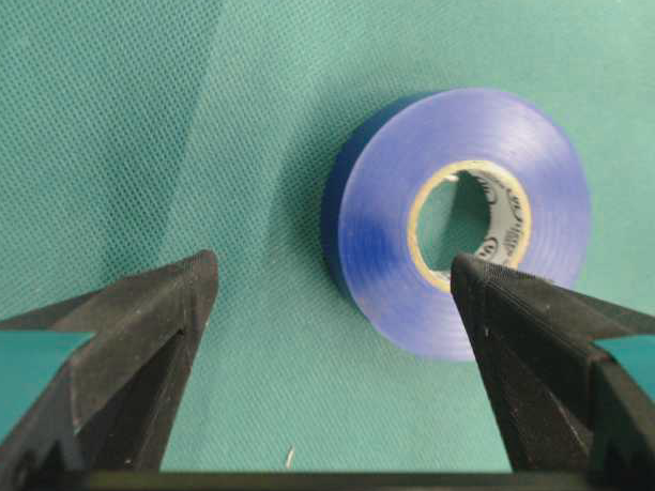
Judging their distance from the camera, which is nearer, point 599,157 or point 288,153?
point 288,153

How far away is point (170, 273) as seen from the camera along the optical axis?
0.461 feet

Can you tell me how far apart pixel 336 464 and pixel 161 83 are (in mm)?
119

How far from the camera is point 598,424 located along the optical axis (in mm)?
97

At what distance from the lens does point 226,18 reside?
172mm

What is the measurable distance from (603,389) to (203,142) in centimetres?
11.7

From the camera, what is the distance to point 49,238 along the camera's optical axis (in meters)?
0.17

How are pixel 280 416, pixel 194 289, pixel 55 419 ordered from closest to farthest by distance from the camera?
pixel 55 419 < pixel 194 289 < pixel 280 416

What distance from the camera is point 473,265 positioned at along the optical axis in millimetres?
154

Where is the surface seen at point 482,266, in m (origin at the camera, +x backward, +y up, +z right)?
(-0.150, -0.005, 0.034)

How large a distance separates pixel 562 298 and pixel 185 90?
4.12 inches

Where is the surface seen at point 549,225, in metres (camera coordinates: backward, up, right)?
(-0.186, 0.006, 0.061)

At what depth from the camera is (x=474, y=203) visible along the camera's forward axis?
200 millimetres

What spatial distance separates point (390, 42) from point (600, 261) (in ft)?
0.32

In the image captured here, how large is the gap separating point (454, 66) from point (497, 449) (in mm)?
120

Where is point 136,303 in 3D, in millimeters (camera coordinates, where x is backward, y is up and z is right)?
(-120, -10, -34)

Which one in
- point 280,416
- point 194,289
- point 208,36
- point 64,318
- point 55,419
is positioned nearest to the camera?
point 55,419

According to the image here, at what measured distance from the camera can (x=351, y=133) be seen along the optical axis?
0.19 metres

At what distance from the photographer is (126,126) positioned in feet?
0.56

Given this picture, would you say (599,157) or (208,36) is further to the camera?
(599,157)

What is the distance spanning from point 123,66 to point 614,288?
16.2 cm

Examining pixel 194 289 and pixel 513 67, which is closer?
pixel 194 289

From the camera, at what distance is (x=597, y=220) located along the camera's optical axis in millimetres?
212
